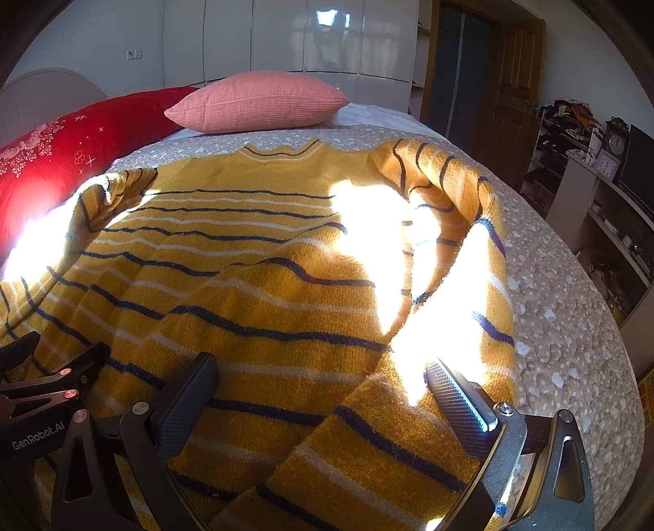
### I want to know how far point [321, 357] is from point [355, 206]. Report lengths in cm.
14.5 centimeters

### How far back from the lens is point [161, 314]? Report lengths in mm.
129 millimeters

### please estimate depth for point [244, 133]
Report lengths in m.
0.469 meters

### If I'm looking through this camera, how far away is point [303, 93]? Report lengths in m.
0.414 meters

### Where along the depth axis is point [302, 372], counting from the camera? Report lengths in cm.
10.8 centimeters

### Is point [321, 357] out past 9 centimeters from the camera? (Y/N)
Y

